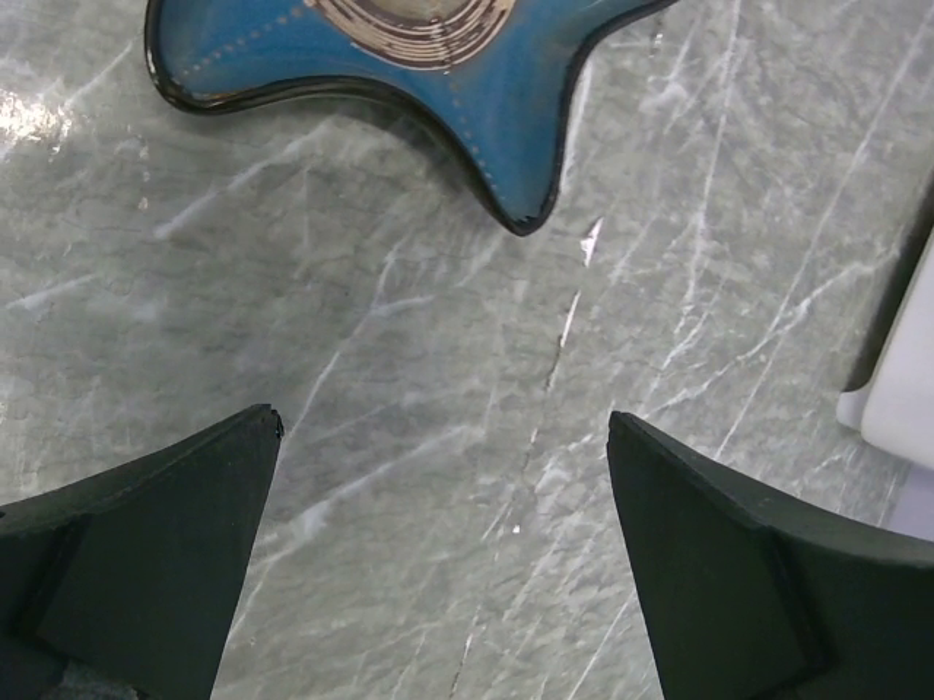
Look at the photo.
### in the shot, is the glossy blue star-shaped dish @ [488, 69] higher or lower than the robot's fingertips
higher

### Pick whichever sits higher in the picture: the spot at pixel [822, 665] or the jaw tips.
the jaw tips

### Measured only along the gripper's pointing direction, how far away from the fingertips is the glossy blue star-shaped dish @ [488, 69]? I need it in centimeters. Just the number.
14.8

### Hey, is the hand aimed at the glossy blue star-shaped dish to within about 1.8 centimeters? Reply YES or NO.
NO

